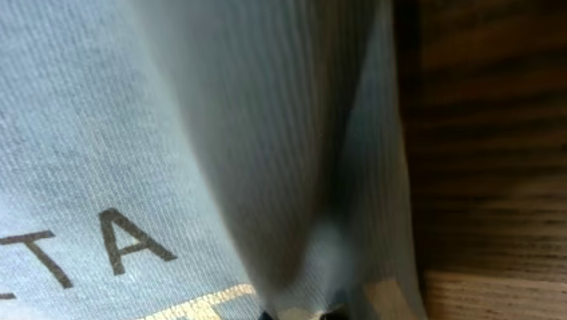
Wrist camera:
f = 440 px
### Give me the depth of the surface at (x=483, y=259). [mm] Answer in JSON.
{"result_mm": 72}

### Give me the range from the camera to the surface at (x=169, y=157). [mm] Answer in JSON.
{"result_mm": 76}

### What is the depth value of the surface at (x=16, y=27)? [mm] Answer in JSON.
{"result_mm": 68}

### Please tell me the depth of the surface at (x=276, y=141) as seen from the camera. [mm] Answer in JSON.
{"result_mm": 63}

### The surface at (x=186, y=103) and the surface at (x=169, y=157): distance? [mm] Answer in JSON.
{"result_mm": 15}

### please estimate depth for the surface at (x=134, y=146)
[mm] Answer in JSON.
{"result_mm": 77}

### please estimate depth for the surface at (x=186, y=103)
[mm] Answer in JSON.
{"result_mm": 65}

